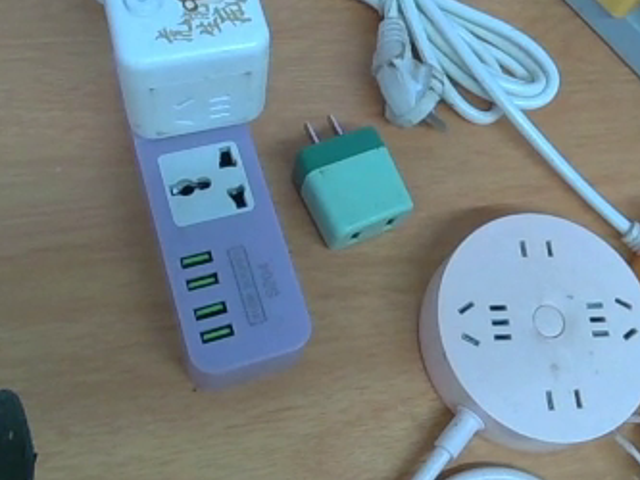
Tell me the distance from the viewpoint to the purple power strip at (223, 260). No need to be exact. Approx. 302 mm.
Sideways move to line up with the purple power strip at (223, 260), please. No need to be exact. Left 64 mm.
